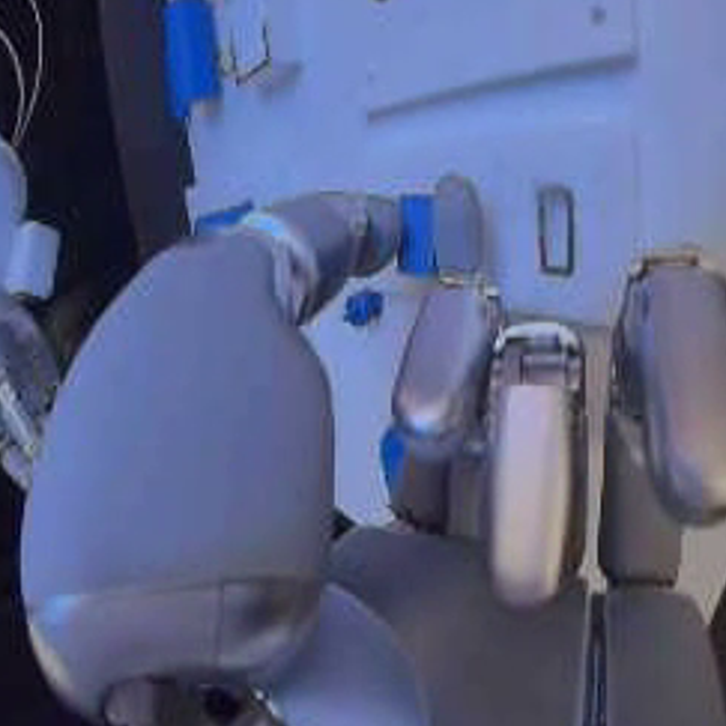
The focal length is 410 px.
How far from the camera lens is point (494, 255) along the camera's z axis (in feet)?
0.46

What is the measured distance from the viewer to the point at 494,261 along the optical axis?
0.458 ft

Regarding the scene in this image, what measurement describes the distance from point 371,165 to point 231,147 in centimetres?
13.7

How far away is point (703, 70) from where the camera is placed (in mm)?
73

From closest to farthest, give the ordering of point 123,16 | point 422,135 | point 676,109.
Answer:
point 676,109 < point 422,135 < point 123,16

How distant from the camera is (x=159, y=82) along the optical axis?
1.098ft

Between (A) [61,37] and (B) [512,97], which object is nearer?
(B) [512,97]

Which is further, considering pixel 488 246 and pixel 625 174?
pixel 488 246

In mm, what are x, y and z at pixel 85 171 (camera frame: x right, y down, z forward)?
(-432, -223, 507)

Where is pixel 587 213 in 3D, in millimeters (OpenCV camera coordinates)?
(70, -36, 111)

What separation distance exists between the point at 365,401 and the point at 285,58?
155mm

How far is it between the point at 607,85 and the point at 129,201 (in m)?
0.63

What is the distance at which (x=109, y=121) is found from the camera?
50.5cm

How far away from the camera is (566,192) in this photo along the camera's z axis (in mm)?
113

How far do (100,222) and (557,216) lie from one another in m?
0.65

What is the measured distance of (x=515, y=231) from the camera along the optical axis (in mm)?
130

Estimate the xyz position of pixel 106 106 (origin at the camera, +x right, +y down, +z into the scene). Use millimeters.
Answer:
(-403, -305, 497)

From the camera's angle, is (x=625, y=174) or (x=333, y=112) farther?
(x=333, y=112)

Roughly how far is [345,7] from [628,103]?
0.12 meters

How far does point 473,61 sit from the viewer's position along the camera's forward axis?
0.382 feet

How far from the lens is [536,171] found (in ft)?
0.39

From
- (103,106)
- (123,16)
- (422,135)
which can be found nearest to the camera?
(422,135)

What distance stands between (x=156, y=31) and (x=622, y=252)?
42.2 centimetres
